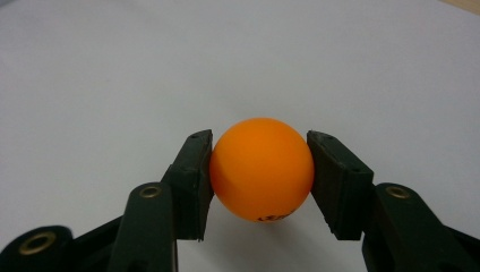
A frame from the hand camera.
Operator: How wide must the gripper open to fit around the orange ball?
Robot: About 3.5 cm across.
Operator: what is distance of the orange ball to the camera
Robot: Somewhere near 7.5 cm.
